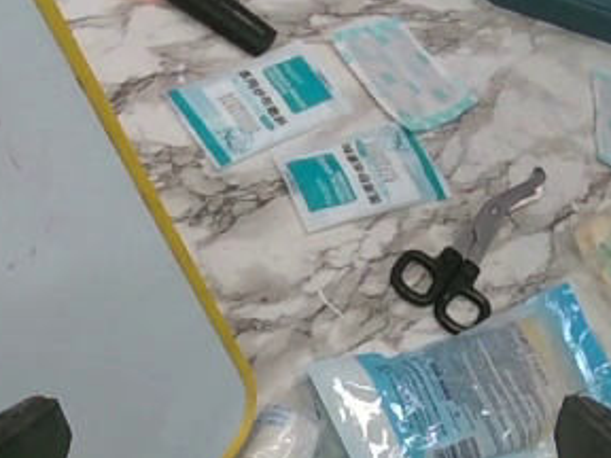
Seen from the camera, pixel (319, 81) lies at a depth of 53.0 cm.
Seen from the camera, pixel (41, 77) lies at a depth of 26.6 cm.
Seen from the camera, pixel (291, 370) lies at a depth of 42.5 cm.
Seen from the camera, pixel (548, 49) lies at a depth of 61.1 cm.
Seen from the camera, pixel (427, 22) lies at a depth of 59.1 cm.
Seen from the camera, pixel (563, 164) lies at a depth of 55.5 cm.
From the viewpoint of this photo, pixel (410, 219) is 49.6 cm away.
